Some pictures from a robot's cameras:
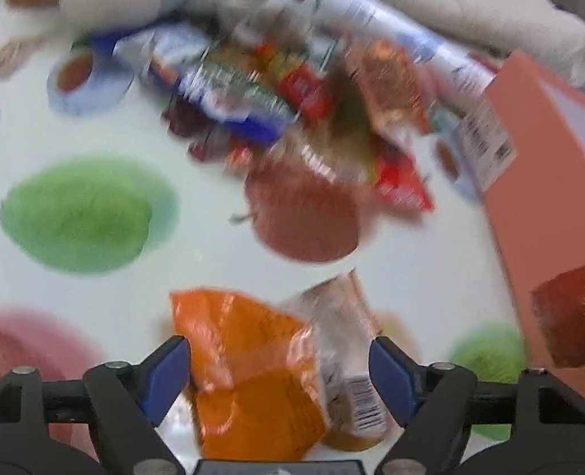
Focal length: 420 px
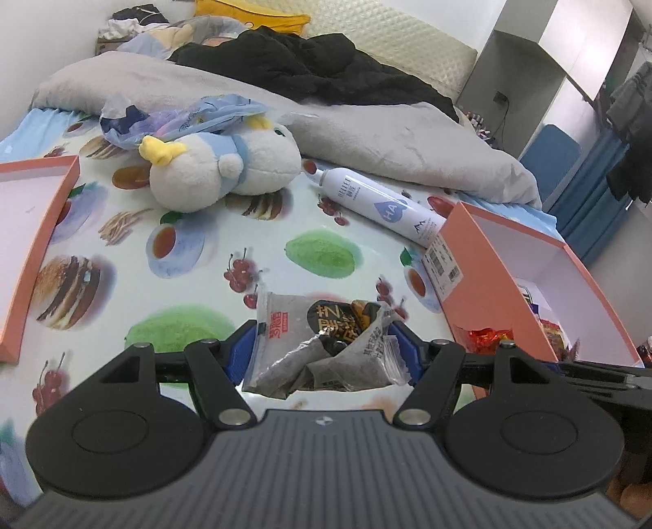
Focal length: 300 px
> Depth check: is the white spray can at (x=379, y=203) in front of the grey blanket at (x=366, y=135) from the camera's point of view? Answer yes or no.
yes
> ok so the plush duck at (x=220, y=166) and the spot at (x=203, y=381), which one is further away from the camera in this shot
the plush duck at (x=220, y=166)
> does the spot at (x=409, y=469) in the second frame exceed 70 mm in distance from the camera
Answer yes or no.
no
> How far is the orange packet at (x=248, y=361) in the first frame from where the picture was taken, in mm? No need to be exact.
145 mm
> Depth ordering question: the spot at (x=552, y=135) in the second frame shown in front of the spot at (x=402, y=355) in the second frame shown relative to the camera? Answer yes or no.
no
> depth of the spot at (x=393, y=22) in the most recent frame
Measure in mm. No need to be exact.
1450 mm
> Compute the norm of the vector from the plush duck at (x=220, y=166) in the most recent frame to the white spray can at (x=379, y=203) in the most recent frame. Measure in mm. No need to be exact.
250 mm
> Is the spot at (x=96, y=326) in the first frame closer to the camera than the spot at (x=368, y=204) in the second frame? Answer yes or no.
yes
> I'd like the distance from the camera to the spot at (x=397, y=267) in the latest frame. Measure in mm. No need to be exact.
438 mm
